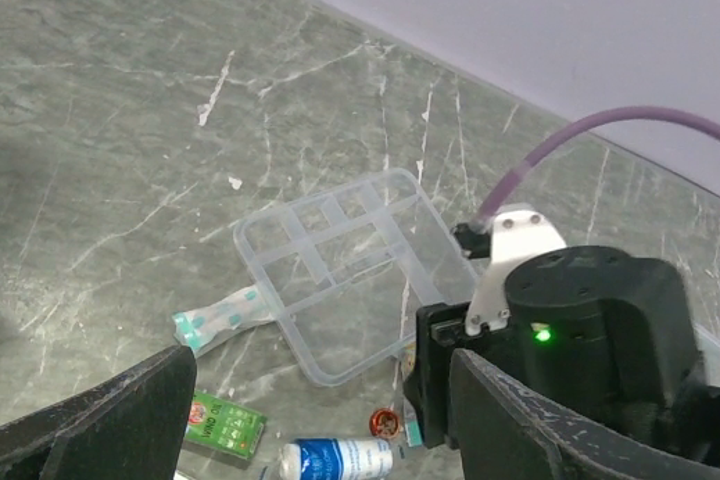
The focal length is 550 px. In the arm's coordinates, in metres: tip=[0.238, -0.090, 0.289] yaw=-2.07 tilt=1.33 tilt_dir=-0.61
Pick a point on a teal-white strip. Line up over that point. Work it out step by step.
Teal-white strip: at (222, 319)
Going straight down, the gripper lands at: (190, 475)
Offset right in the picture ≈ 0.009 m
Offset up in the picture ≈ 0.114 m
Picture right, in the arm's axes = (cos(yaw), sin(yaw)) = (cos(-2.07), sin(-2.07)) = (-0.479, -0.878)
Picture up, in the arm's axes = (-sin(yaw), cos(yaw)) = (0.878, -0.479)
Move = offset right × picture right + offset up × picture up = 0.009 × (-0.479, -0.878) + 0.114 × (0.878, -0.479) = (0.096, -0.063) m
New position = tip + move = (0.238, -0.090) + (0.096, -0.063) = (0.334, -0.153) m
Length of the move = √(0.096² + (-0.063)²) = 0.115 m
Already lined up (within 0.02 m)? 0.115 ≥ 0.02, so no
